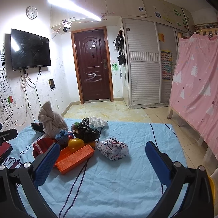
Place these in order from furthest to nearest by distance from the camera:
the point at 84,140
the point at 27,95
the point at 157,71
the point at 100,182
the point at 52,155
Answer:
the point at 157,71, the point at 27,95, the point at 84,140, the point at 100,182, the point at 52,155

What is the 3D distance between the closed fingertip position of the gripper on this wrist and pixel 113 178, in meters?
0.103

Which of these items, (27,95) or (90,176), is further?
(27,95)

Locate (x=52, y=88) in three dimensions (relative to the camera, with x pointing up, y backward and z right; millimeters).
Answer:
(420, -1759, -1082)

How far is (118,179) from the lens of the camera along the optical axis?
167 mm

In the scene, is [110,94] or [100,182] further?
[110,94]

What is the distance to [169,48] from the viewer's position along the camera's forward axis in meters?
1.774

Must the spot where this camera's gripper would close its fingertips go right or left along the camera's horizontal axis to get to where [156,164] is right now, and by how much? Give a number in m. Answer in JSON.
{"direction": "right", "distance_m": 0.054}

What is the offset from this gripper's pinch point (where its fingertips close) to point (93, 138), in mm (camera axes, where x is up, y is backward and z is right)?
(-31, -119, -30)

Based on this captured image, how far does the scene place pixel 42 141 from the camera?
0.659 feet

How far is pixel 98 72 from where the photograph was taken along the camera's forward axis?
2.548 metres

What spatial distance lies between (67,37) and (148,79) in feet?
7.365

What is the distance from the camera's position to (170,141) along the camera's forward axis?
0.812 feet

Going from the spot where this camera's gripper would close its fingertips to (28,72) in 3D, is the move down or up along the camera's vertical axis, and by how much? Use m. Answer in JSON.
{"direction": "up", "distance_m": 0.564}

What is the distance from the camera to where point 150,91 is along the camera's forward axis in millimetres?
2125

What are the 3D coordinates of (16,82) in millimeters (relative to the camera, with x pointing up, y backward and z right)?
(335, -808, -1067)

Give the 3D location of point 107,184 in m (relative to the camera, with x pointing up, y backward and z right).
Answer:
(-0.141, -0.155, 0.000)

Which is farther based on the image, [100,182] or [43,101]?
[43,101]

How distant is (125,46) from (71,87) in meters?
1.711

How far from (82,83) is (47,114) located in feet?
8.364

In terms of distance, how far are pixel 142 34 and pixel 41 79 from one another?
6.902 ft

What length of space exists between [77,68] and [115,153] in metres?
2.620

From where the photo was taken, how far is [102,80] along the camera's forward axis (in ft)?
8.630

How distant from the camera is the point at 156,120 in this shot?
1752 mm

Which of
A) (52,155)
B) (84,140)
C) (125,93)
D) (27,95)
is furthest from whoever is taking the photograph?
(125,93)

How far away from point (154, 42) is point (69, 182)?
243.4 cm

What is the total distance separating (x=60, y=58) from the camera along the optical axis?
6.762 ft
